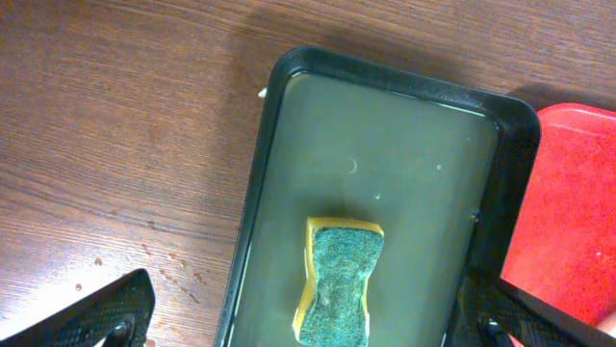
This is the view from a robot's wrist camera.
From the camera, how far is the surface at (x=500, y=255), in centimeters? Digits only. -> 22.1
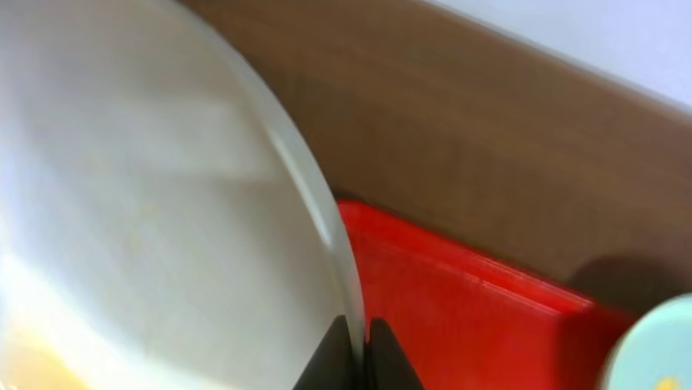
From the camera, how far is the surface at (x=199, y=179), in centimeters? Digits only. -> 11.4
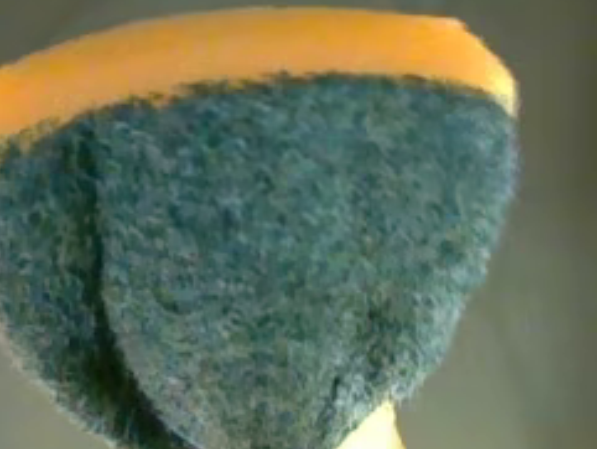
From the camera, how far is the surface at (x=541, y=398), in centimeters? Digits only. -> 18.0
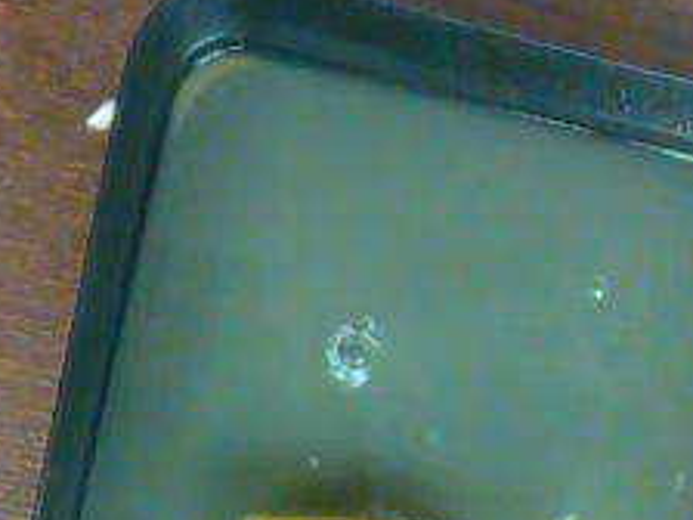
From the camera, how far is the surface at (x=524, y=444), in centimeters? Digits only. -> 25.2
